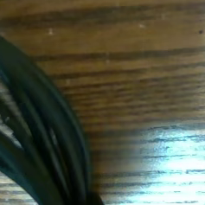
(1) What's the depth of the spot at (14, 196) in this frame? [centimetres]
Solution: 9.7 centimetres.
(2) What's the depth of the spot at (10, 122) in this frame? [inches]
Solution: 3.2 inches.
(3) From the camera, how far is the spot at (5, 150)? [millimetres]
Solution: 85 millimetres.
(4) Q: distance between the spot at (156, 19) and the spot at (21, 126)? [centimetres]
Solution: 4.8 centimetres.
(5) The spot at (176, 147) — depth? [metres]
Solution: 0.083 metres.
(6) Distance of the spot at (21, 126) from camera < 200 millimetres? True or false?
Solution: True.
